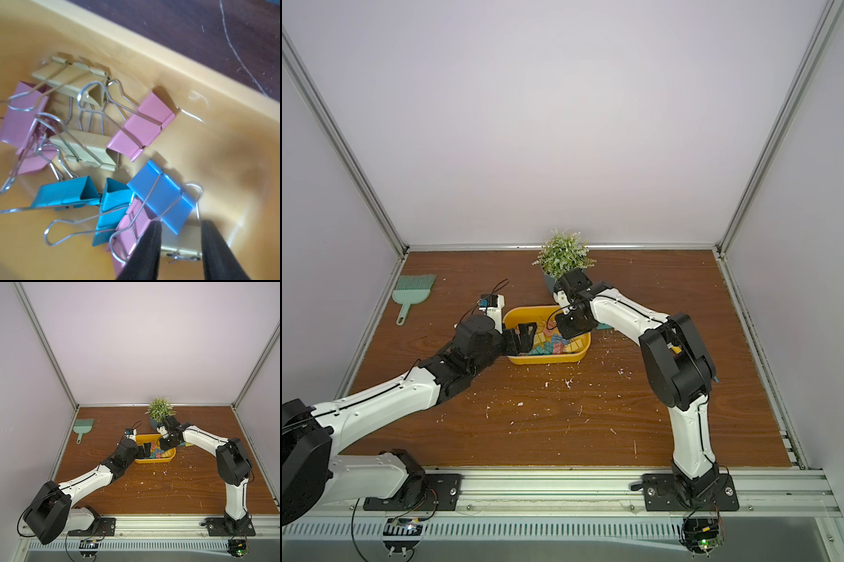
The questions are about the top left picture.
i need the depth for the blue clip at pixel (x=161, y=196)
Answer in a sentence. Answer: It's 0.126 m away.
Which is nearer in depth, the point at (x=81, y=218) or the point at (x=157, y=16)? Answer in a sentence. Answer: The point at (x=157, y=16) is closest.
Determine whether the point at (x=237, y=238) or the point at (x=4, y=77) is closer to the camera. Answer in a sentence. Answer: I'd say the point at (x=237, y=238).
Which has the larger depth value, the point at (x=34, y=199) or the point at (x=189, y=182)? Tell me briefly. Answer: The point at (x=34, y=199), by depth.
